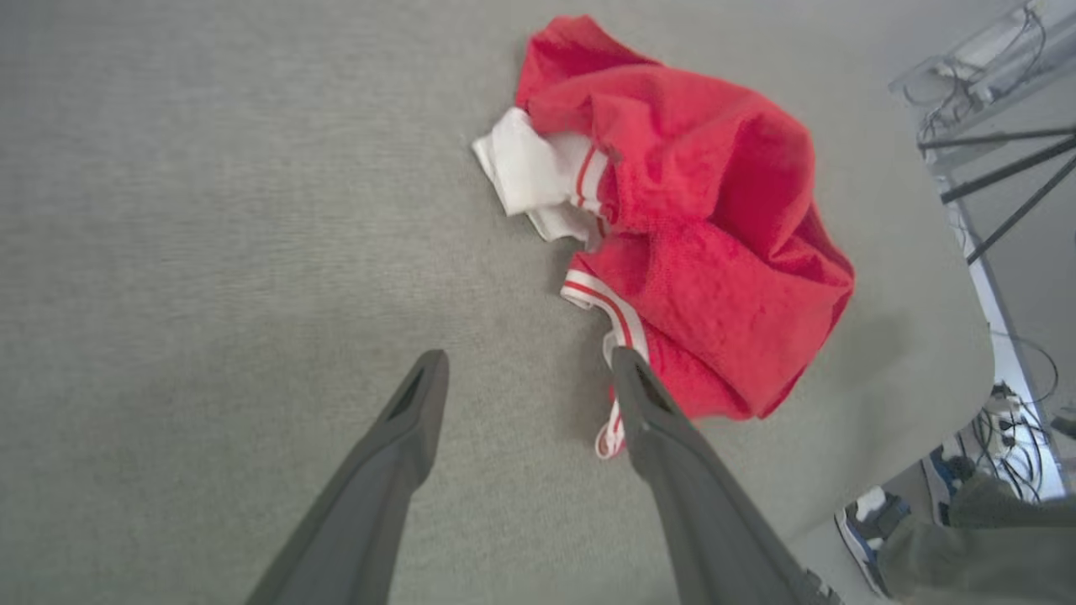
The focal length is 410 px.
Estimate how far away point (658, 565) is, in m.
0.236
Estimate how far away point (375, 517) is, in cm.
6.4
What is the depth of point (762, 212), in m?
0.189
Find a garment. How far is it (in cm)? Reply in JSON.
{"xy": [648, 158], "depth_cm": 16.9}
